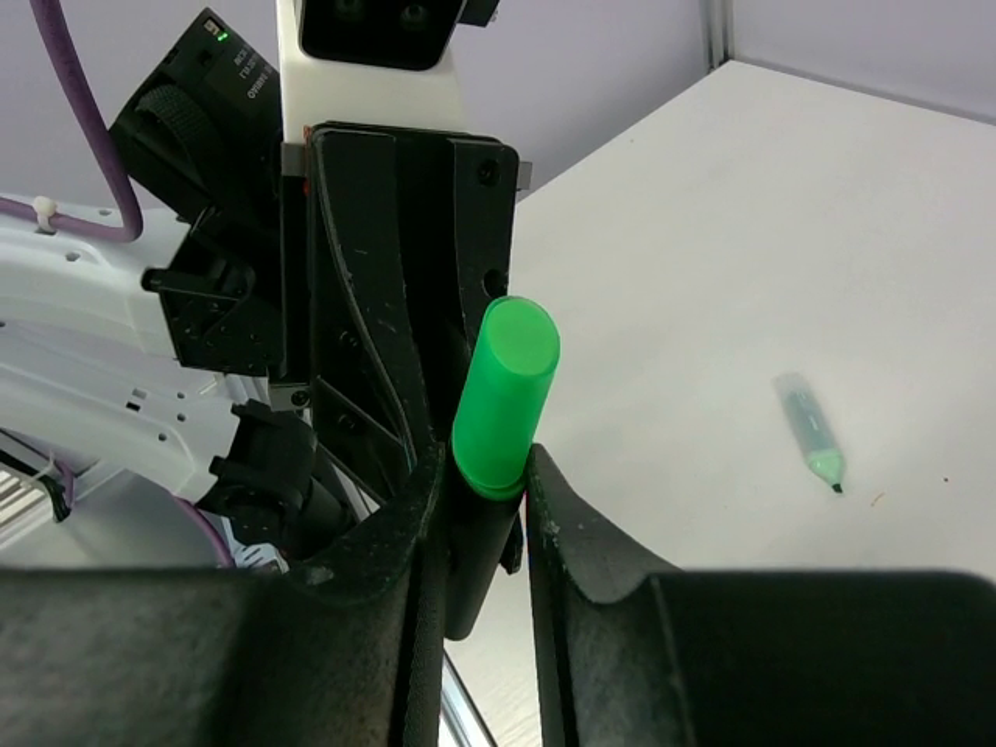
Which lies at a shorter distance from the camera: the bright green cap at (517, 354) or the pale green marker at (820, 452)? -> the bright green cap
